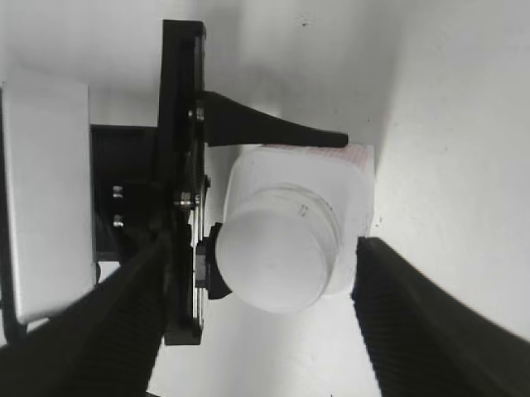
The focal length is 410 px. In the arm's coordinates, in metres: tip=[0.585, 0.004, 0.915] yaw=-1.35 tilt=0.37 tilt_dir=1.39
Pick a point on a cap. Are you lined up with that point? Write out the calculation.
Cap: at (273, 260)
Spot straight below the gripper: (274, 251)
Error right in the image ~ -0.001 m
Error up in the image ~ -0.004 m
Image right, in the arm's axes = (cos(yaw), sin(yaw)) = (cos(-1.35), sin(-1.35)) = (0.219, -0.976)
Image up, in the arm's axes = (-sin(yaw), cos(yaw)) = (0.976, 0.219)
Move = error right * image right + error up * image up = -0.001 * (0.219, -0.976) + (-0.004) * (0.976, 0.219) = (-0.004, 0.000) m
Target = tip + move = (0.585, 0.004) + (-0.004, 0.000) = (0.581, 0.004) m
Length of the move = sqrt((-0.004)**2 + 0.000**2) = 0.004 m
Lined up (within 0.02 m)? 0.004 < 0.02, so yes
